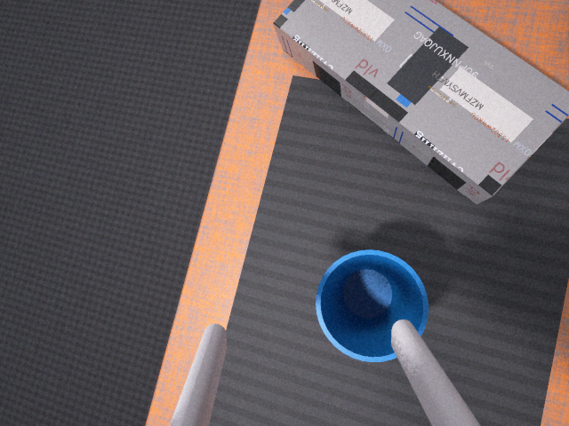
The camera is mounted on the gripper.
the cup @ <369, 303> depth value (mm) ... 332
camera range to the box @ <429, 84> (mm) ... 307
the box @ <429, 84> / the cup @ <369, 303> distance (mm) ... 184
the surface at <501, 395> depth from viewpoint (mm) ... 308
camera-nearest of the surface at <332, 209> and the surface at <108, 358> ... surface at <332, 209>
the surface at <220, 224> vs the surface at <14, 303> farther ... surface at <14, 303>
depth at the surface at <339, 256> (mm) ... 346
